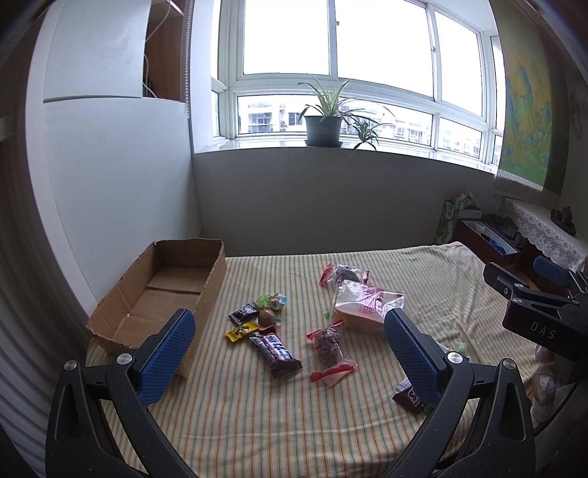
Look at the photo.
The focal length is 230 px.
1. What's the camera's distance to the surface at (253, 199)? Reply in plain English.
From the look of it, the surface at (253, 199) is 847 millimetres from the camera.
2. Which is farther from the spot the photo was taken from, the surface at (474, 161) or the surface at (255, 80)? Reply in plain English.
Comparing the surface at (474, 161) with the surface at (255, 80), the object at greater depth is the surface at (474, 161).
3. Let me know the depth of the surface at (385, 364). Reply in plain English.
Looking through the camera, the surface at (385, 364) is about 251 millimetres away.
